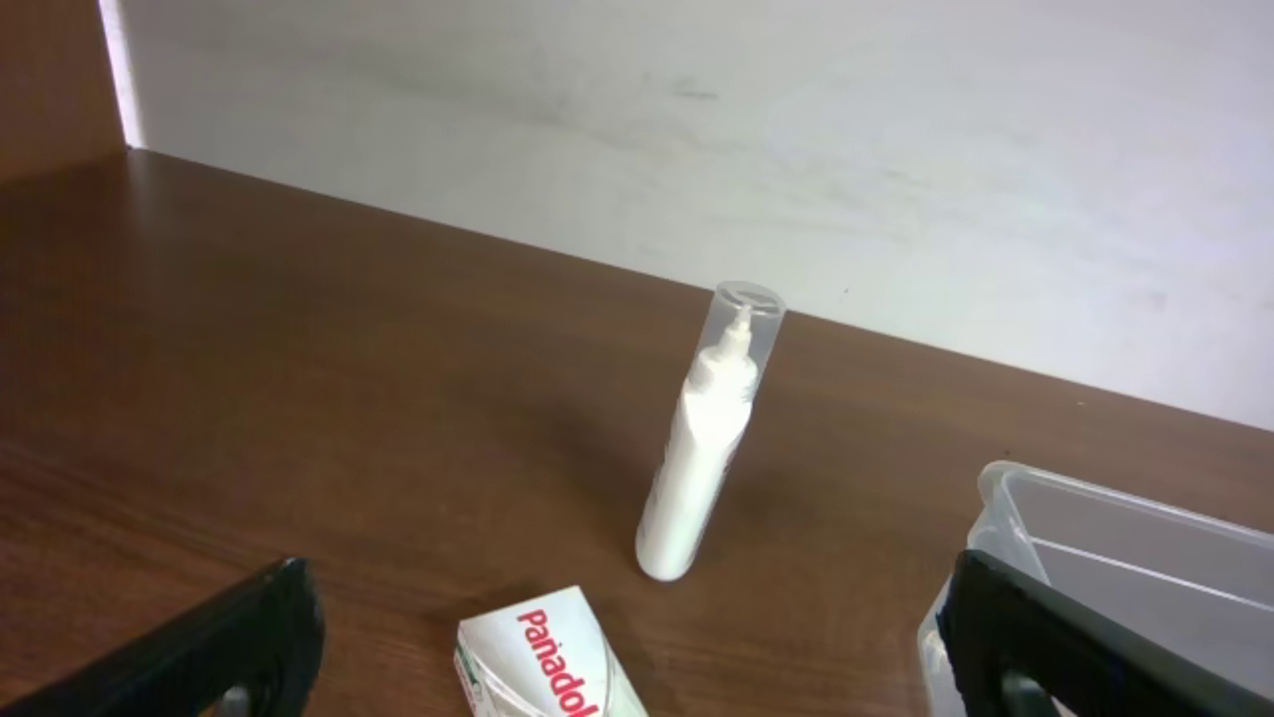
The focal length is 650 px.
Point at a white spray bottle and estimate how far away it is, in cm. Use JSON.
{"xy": [745, 315], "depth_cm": 25.8}
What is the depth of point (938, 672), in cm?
29.2
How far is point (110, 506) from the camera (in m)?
0.280
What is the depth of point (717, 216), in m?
0.602
